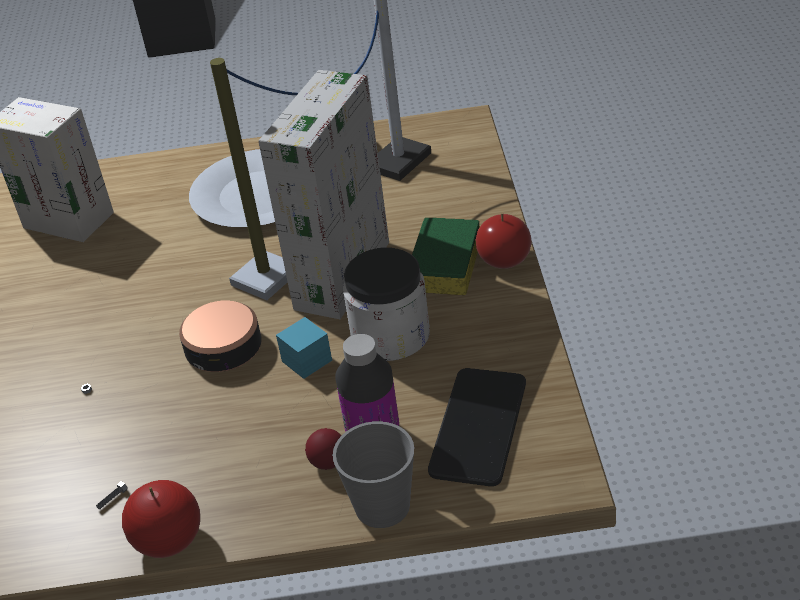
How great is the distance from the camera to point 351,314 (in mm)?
1220

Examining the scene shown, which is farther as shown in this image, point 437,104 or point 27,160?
point 437,104

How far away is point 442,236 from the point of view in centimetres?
134.9

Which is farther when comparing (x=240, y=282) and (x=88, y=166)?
(x=88, y=166)

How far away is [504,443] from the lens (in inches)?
44.49

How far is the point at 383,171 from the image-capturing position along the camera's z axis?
150.2 cm

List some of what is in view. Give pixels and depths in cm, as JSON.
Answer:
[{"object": "block", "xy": [304, 347], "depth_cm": 121.7}, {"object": "jar", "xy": [387, 301], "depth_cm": 118.9}]

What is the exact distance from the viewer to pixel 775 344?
7.317ft

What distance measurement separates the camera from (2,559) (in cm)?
109.3

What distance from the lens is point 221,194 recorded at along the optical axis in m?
1.507

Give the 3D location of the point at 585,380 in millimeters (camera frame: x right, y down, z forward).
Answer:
(349, 151, 2207)

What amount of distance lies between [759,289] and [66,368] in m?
1.524

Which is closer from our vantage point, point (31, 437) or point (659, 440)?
point (31, 437)

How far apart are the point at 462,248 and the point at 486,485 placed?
1.069 feet

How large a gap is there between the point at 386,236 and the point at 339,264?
5.14 inches

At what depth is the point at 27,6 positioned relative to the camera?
3698 millimetres

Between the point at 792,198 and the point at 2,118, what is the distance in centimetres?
176.9

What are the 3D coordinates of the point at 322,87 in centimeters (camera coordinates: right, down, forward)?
(-8.2, -22.5, 124.4)
